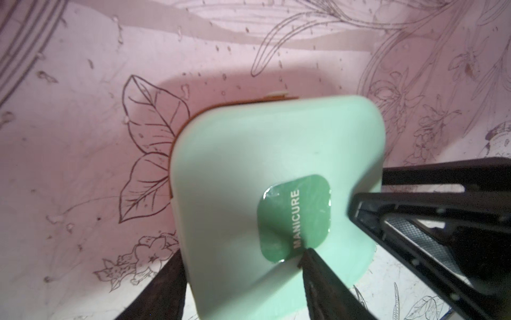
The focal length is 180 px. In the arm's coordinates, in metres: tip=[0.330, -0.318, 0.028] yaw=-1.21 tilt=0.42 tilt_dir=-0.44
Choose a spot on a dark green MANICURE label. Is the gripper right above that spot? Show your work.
Dark green MANICURE label: pixel (293, 219)
Going straight down, the gripper lands at: (247, 258)
Gap right in the image ~ 0.018 m
Gap up in the image ~ 0.026 m
Image right, in the arm's axes = (cos(yaw), sin(yaw)) = (cos(-1.21), sin(-1.21)) = (0.353, -0.936)
Image up, in the arm's axes = (-sin(yaw), cos(yaw)) = (0.936, 0.353)
Move = gap right * image right + gap up * image up = 0.018 * (0.353, -0.936) + 0.026 * (0.936, 0.353) = (0.031, -0.008) m
Goal = tip + move = (0.330, -0.318) + (0.031, -0.008) = (0.361, -0.326) m
Distance to move = sqrt(0.031**2 + (-0.008)**2) = 0.032 m
Lined up (within 0.02 m)? 0.032 >= 0.02, so no
